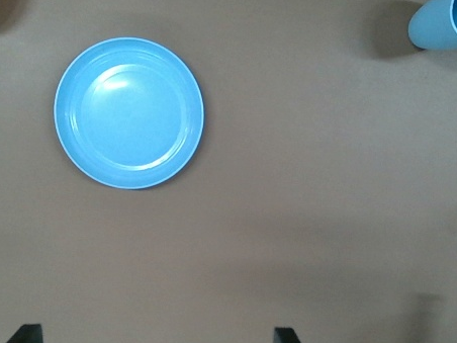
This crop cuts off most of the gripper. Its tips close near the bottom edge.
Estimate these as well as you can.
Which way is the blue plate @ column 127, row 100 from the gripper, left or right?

Left, no doubt.

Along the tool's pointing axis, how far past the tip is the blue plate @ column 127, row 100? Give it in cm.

Close to 39.0 cm.

